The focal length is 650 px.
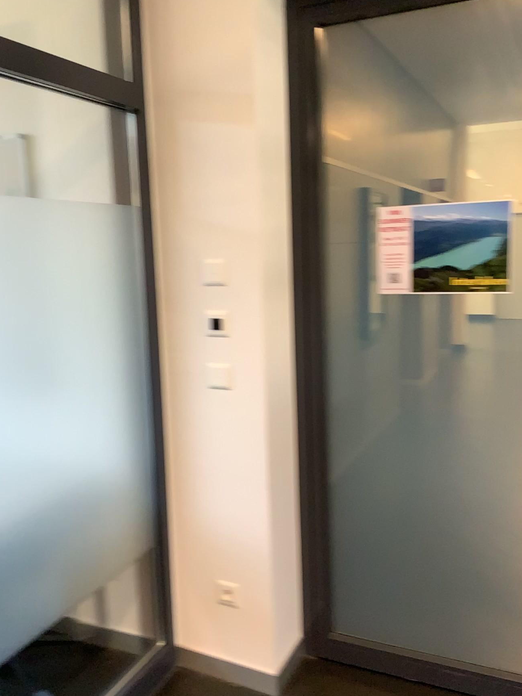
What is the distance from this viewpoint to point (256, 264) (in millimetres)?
2147

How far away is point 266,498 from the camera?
7.57ft

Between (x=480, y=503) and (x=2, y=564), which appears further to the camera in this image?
(x=480, y=503)

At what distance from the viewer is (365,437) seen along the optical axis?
501 centimetres

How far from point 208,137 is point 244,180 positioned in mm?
185

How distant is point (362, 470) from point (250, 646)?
2.28 metres

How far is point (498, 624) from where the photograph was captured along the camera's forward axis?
2.70 meters

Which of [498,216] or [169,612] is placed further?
[169,612]

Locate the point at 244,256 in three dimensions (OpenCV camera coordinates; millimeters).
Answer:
(-54, -303, 2114)

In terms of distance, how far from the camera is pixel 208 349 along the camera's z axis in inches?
86.9

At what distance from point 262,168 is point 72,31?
0.83 metres

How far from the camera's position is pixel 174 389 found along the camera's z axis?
7.54ft

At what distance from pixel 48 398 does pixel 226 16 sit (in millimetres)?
1304

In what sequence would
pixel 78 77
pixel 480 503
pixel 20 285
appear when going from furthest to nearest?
pixel 480 503 > pixel 78 77 > pixel 20 285

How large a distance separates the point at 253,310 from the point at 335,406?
8.37 feet

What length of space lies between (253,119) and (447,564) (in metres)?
2.32

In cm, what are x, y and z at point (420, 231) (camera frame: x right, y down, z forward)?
(53, -39, 214)

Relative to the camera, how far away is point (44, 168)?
2369 millimetres

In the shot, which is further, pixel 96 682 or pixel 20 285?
pixel 96 682

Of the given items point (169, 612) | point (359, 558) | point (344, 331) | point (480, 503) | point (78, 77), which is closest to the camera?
point (78, 77)

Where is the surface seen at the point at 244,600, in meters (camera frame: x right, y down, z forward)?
(-0.06, 0.89, 2.30)

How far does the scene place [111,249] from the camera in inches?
87.2

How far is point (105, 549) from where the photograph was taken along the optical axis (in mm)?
2298
